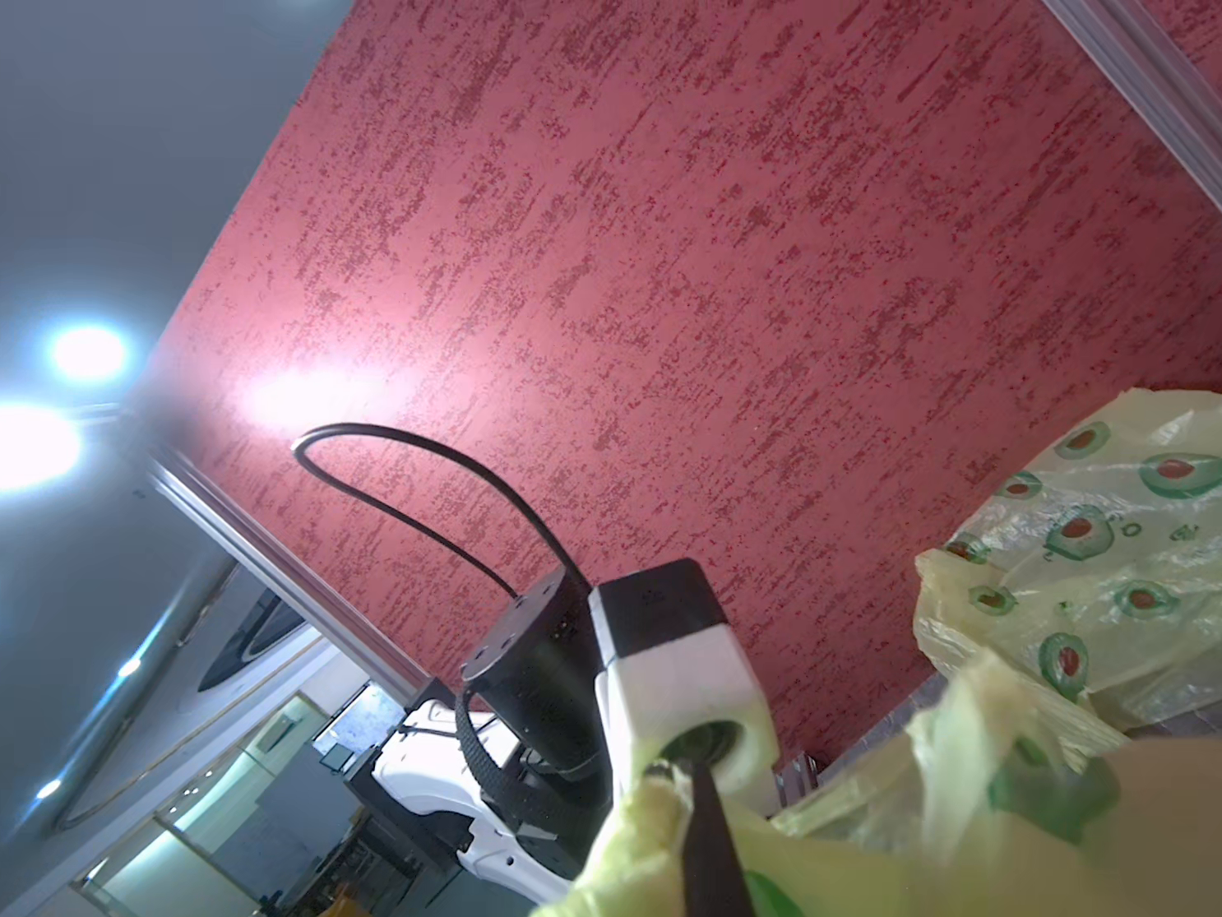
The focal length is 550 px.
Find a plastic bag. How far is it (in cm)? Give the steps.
Pixel: (1140, 570)
Endpoints: (1068, 433), (1209, 701)
Size in pixels = √((1209 - 1068)² + (701 - 433)²) = 303 px
Real size ≈ 26.1 cm
Distance = focal length · real size / size in pixels = 550 · 26.1 / 303 = 47.4 cm
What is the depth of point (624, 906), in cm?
6.6
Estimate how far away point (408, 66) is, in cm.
59.0
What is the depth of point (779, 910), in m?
0.082
